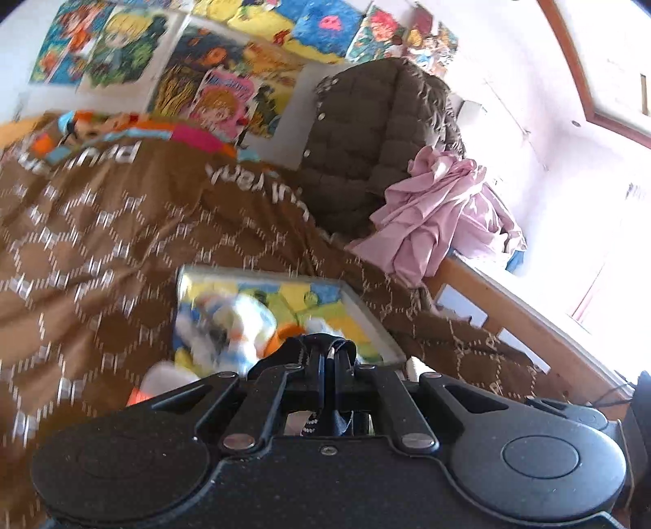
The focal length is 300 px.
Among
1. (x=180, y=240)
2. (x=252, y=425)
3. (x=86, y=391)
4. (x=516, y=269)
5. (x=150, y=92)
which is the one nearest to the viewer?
(x=252, y=425)

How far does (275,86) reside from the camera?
1.020 meters

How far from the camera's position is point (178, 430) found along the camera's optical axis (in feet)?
0.193

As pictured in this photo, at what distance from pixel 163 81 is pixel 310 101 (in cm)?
61.4

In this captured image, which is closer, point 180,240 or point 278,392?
point 278,392

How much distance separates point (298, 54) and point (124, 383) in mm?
1252

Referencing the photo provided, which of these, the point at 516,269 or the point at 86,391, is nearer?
the point at 86,391

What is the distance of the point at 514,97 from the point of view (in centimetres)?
166.6

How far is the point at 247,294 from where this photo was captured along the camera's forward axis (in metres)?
0.556

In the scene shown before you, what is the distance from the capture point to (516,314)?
1.845 ft

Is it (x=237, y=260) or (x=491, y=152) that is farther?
(x=491, y=152)

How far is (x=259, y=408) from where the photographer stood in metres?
0.073

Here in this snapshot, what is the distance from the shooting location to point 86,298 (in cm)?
31.5

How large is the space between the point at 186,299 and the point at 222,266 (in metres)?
0.145

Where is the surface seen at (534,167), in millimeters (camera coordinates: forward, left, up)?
(2223, -1910, 1049)

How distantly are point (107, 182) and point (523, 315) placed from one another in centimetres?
91.3

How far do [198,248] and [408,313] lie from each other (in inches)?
16.99

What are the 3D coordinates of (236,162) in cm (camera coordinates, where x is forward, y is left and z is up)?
(73.1, 24.3, 30.9)

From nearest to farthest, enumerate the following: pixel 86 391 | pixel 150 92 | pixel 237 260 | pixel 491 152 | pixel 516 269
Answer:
pixel 86 391 → pixel 237 260 → pixel 150 92 → pixel 491 152 → pixel 516 269

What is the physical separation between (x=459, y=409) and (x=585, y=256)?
301.8 centimetres

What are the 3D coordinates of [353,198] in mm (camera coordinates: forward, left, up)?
(888, -73, 246)

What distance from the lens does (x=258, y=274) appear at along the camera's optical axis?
59.0cm

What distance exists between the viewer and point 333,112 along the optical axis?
2.961ft
